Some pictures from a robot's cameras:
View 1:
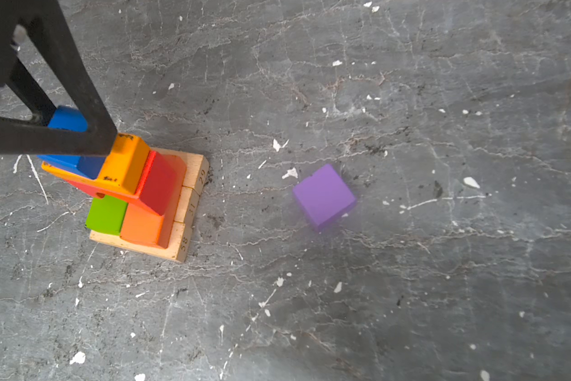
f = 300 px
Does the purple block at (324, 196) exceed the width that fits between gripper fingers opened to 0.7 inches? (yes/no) yes
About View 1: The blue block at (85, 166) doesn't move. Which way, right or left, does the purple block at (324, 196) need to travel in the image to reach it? left
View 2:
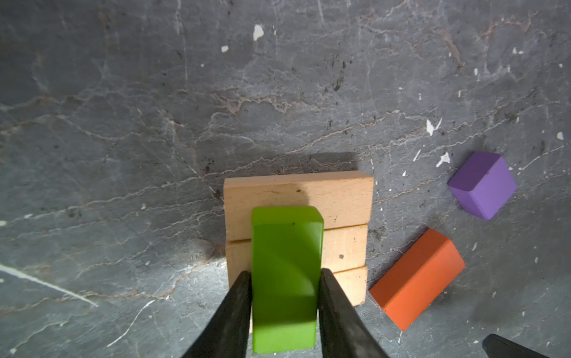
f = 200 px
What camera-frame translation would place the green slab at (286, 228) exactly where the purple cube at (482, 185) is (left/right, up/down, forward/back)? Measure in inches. 4.7 inches to the right, 0.5 inches up and 1.8 inches forward
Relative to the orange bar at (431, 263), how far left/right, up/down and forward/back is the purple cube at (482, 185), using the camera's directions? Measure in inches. 1.1 inches to the right, 1.9 inches up and 0.2 inches back
